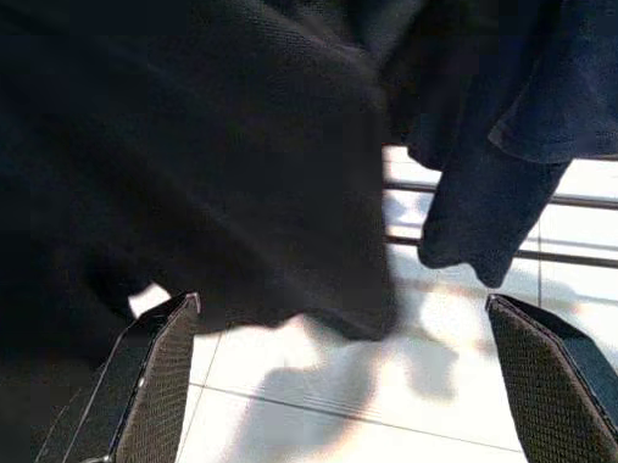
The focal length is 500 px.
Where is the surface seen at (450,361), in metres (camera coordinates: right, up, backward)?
(0.223, -0.205, -0.782)

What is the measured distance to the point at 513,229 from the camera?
1.554 feet

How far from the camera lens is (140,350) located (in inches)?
3.25

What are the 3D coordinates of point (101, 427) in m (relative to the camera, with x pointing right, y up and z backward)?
(-0.029, -0.028, -0.069)

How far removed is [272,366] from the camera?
82.7 centimetres

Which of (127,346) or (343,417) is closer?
(127,346)

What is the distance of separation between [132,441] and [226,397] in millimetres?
786

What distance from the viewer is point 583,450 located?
2.95 inches

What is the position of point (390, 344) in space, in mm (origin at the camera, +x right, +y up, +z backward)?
(134, -186, -817)

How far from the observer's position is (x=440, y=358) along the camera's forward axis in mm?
788

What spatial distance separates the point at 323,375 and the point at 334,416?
0.066 metres

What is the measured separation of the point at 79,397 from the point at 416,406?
0.746 metres

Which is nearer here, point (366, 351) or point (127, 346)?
point (127, 346)

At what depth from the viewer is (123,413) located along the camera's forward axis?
2.78 inches

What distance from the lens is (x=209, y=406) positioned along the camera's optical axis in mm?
805

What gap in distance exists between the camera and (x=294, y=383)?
0.806 m

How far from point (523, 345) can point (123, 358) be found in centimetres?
7.4

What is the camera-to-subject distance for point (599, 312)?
2.546ft

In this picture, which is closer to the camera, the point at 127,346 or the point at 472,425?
the point at 127,346

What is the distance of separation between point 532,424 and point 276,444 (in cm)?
73.3

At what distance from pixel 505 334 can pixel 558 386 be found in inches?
1.01
